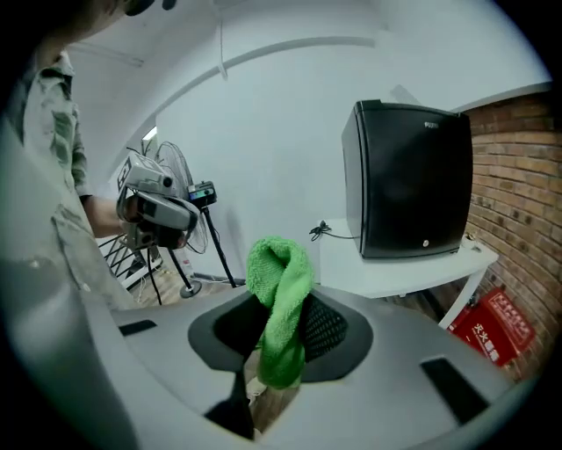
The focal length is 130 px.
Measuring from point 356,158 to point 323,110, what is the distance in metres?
0.646

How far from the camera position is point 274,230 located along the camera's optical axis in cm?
106.6

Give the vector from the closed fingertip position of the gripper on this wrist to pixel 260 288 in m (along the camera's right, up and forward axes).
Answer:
(-0.009, 0.006, -0.020)

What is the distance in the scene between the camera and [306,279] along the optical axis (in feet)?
0.276

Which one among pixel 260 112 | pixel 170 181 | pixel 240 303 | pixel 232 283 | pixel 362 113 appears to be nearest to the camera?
pixel 240 303

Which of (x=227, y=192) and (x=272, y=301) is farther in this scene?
(x=227, y=192)

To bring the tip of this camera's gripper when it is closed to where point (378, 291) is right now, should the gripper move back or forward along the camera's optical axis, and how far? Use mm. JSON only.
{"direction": "forward", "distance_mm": 190}

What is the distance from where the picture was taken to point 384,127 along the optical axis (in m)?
0.251

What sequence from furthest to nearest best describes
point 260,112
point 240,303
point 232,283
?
1. point 232,283
2. point 260,112
3. point 240,303

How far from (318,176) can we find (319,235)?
444 millimetres

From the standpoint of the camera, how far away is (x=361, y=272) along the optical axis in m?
0.377

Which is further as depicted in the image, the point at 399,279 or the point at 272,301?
the point at 399,279

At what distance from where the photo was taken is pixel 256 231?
109.5 cm

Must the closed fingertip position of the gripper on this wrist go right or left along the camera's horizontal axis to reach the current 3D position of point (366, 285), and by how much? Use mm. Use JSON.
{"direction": "right", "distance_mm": 250}

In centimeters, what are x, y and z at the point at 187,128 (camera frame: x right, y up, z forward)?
(-85.0, 82.9, 88.3)

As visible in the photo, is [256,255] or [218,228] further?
[218,228]

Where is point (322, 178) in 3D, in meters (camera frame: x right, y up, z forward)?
(0.275, 0.299, 0.875)

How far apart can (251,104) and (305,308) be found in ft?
3.801

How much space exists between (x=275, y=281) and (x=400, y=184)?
16.00 inches

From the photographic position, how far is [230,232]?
3.740 ft

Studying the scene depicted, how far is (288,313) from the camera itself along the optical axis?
7.7 cm

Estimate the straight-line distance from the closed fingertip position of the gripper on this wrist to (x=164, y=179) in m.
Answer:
0.229

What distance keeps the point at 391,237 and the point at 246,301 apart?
0.440m

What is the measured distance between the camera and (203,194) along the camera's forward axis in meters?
0.766

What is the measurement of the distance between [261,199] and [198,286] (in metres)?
1.300

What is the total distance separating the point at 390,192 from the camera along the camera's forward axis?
303mm

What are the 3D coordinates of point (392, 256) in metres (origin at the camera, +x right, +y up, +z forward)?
(0.358, -0.112, 0.353)
